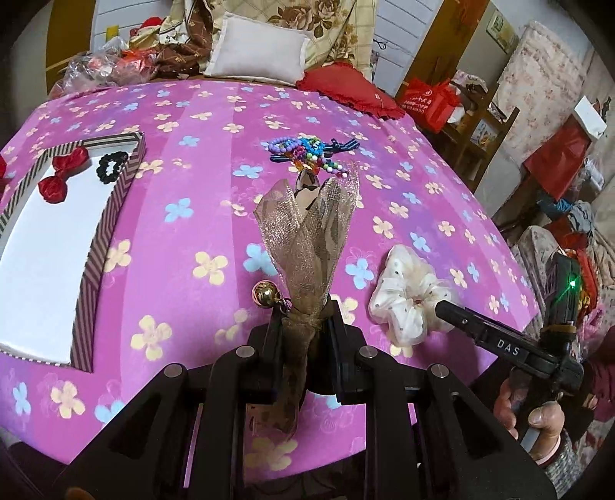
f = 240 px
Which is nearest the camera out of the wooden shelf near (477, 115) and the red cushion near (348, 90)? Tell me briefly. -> The red cushion.
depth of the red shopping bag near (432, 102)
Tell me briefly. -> 981 millimeters, roughly.
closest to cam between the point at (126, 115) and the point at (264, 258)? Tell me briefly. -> It's the point at (264, 258).
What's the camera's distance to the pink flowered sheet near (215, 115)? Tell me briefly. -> About 413 millimeters from the camera.
